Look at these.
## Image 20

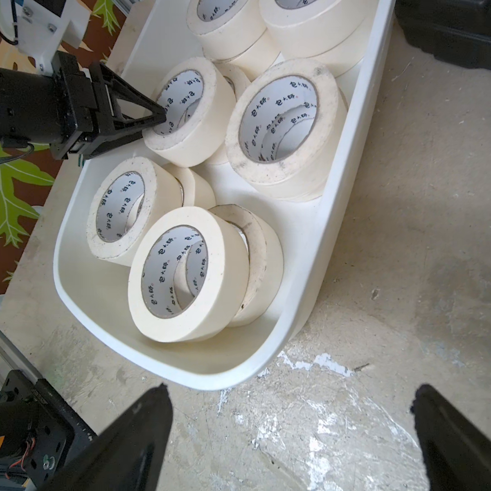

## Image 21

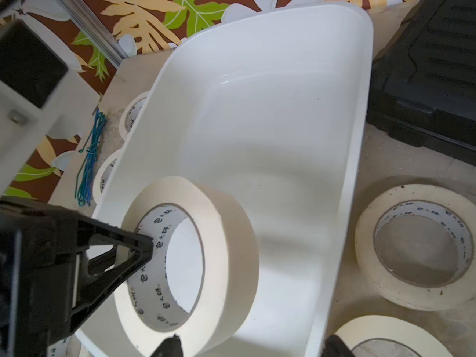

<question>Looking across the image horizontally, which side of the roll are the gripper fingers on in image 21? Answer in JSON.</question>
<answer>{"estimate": "left"}</answer>
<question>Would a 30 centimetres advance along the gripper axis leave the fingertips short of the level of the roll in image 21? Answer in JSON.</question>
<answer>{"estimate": false}</answer>
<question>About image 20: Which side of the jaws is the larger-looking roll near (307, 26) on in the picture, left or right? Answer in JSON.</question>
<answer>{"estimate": "right"}</answer>
